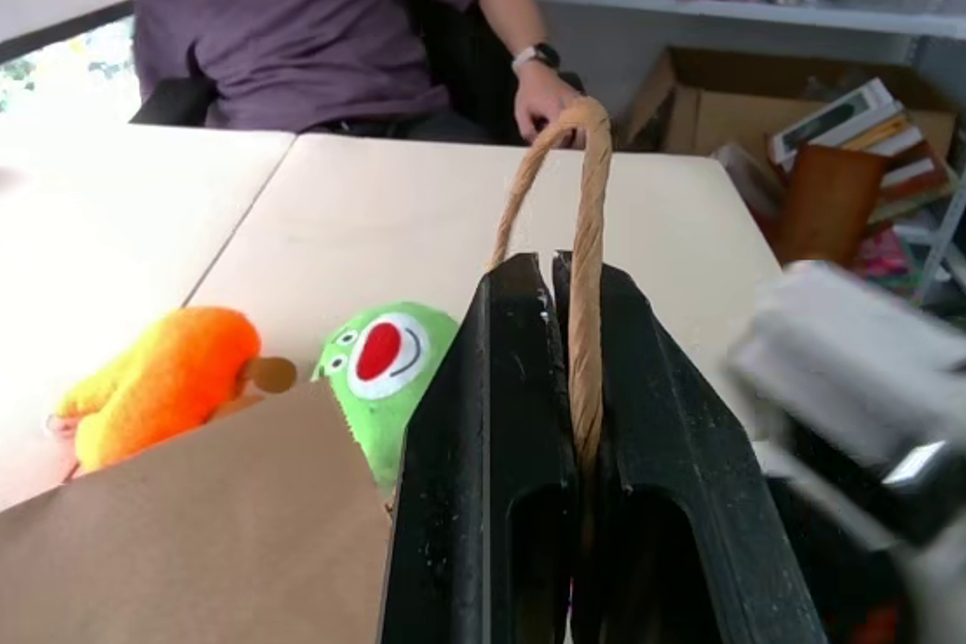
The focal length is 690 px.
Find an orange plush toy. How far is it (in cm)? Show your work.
Position in the image: (190, 363)
Opposite edges: (65, 423), (259, 337)
Size in the image = √((259 - 65)² + (423 - 337)²) = 212 px
Real size ≈ 10.1 cm
Depth = focal length × real size / size in the image = 690 × 10.1 / 212 = 32.9 cm
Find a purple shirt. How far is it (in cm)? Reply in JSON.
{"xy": [292, 14], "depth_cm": 93.0}
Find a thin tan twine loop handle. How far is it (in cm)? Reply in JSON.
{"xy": [593, 170], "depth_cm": 8.3}
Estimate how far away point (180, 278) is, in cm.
45.7
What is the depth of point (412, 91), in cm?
99.1
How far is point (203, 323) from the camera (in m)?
0.334
